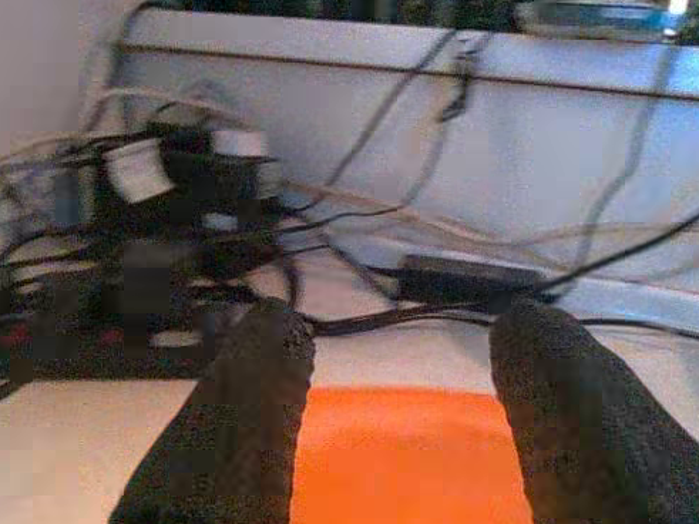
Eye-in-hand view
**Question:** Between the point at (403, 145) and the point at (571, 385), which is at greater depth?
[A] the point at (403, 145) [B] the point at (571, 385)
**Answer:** A

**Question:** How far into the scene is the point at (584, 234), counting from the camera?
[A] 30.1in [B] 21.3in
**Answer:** B

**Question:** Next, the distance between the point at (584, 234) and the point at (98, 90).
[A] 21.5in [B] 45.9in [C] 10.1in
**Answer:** A

